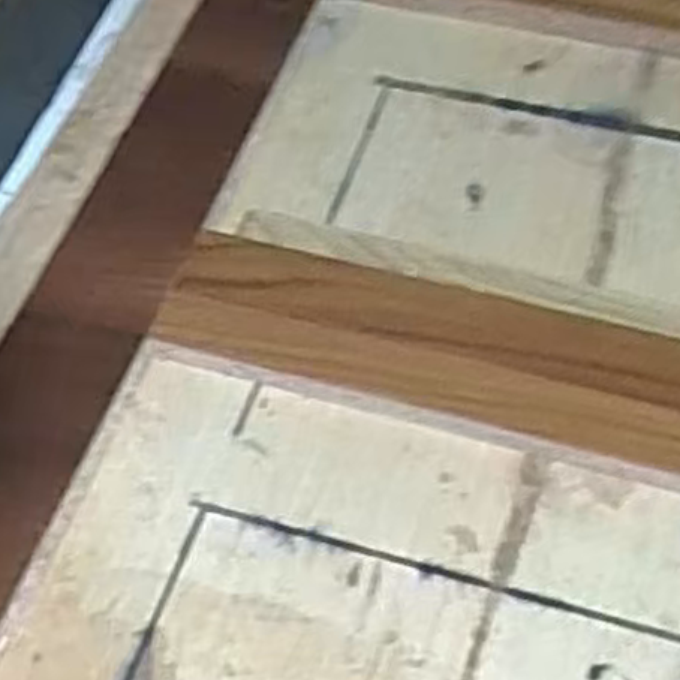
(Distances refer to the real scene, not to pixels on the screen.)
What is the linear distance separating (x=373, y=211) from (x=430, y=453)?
13.2 centimetres

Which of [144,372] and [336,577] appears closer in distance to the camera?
[336,577]

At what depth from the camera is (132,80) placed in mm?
579

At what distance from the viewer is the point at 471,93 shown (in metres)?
0.564

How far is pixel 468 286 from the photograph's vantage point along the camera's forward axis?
485mm

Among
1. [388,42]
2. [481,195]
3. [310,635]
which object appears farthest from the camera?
[388,42]

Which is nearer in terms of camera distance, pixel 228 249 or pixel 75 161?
pixel 228 249

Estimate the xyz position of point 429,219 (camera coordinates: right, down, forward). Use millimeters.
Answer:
(41, -55, 524)

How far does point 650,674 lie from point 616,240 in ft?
0.633

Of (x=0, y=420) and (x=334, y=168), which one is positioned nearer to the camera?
(x=0, y=420)

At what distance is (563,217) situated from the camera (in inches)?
20.05

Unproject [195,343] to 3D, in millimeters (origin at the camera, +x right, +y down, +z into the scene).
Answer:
(-61, 2, 485)

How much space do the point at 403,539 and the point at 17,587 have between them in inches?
5.70

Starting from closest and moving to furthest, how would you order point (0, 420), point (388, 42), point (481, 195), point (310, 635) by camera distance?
point (310, 635) → point (0, 420) → point (481, 195) → point (388, 42)

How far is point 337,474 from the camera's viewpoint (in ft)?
1.502

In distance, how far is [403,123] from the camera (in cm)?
55.8

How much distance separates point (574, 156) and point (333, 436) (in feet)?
0.597

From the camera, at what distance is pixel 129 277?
19.73 inches

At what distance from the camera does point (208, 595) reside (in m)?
0.437

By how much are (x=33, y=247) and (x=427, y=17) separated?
23.1 cm

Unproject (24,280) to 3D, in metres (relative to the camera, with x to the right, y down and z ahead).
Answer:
(-0.143, -0.027, 0.528)

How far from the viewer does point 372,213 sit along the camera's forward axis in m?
0.534

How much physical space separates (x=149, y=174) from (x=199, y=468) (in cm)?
15.3
